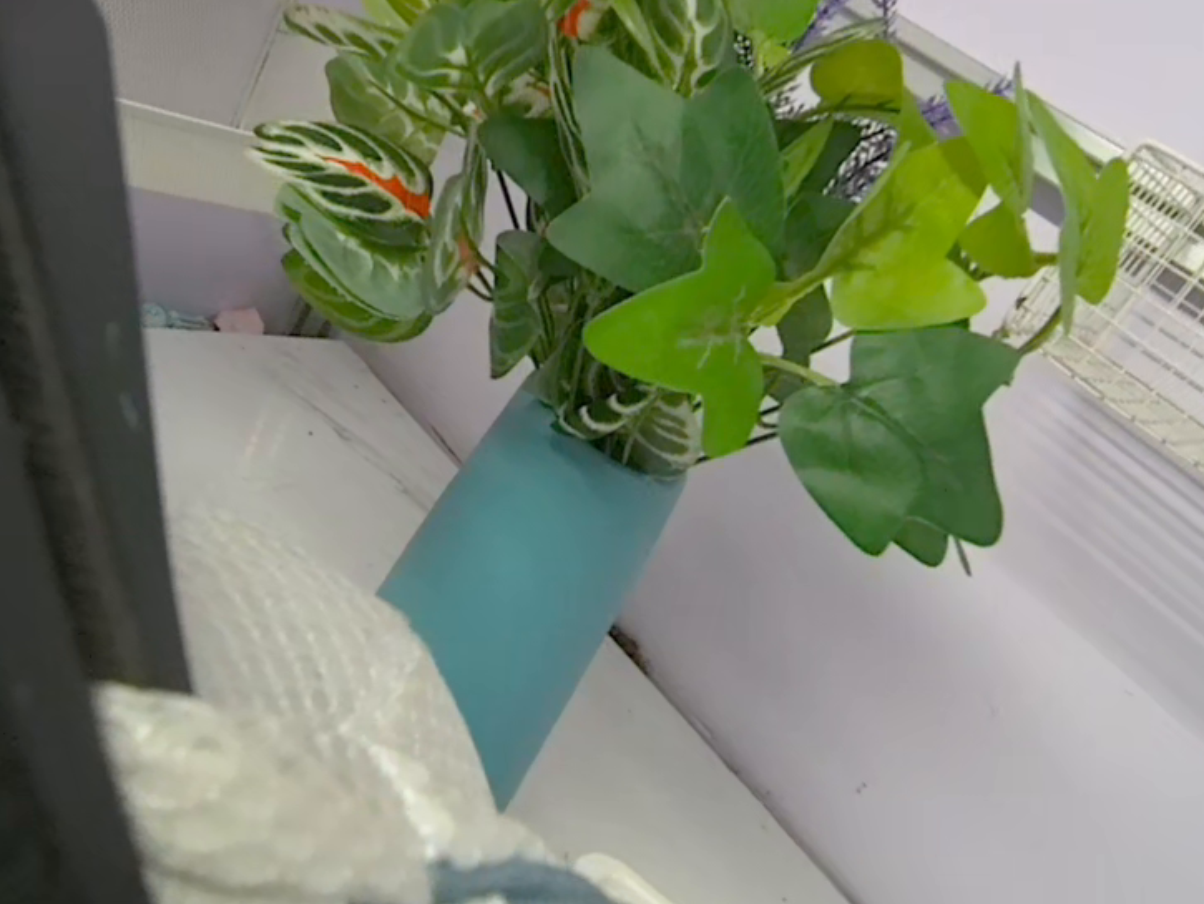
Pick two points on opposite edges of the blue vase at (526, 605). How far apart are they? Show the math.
Actual size ~ 8.1 cm
Endpoints: (413, 539), (597, 646)
Size in pixels = sqrt((597 - 413)**2 + (646 - 539)**2) = 213 px
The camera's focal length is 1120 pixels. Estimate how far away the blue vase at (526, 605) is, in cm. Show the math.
Distance from the camera = focal length * actual size / size in pixels = 1120 * 8.1 / 213 = 42.6 cm
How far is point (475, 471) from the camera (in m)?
0.429
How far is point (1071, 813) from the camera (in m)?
0.580
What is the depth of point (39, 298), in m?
0.076
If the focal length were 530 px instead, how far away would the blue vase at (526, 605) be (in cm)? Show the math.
Distance from the camera = focal length * actual size / size in pixels = 530 * 8.1 / 213 = 20.2 cm
